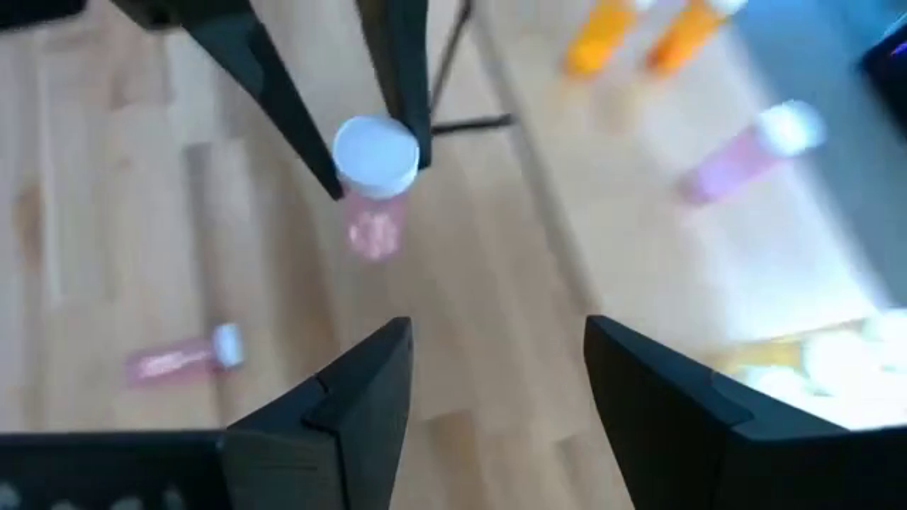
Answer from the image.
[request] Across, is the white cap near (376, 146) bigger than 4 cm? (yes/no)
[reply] no
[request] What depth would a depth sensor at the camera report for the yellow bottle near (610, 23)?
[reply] 25.1 cm
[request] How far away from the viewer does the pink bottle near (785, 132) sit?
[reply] 22.2 cm
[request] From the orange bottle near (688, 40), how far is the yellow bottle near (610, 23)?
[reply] 6.7 cm
